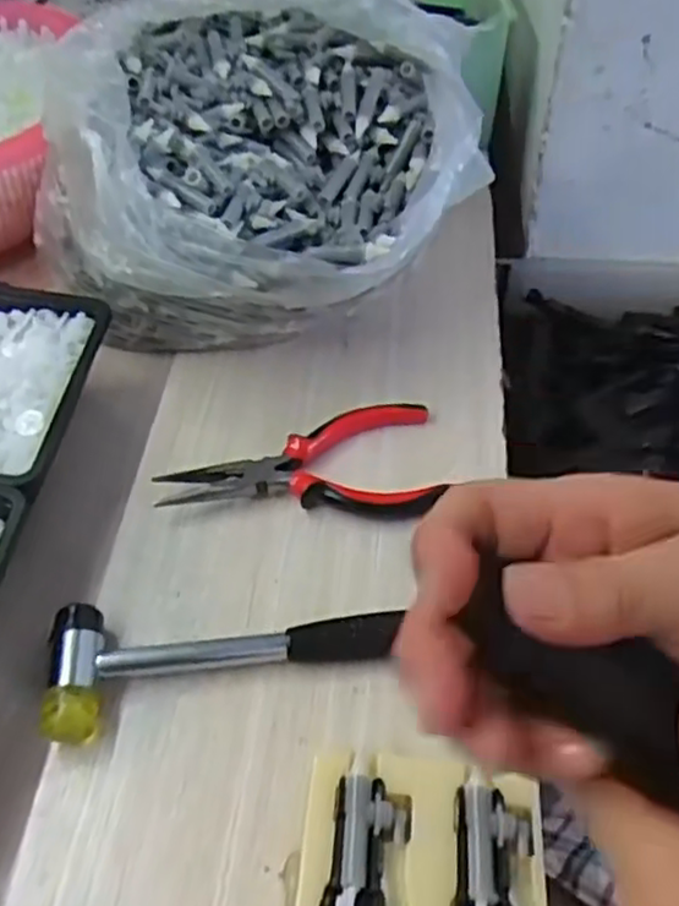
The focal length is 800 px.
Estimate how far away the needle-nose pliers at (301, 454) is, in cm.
44.8
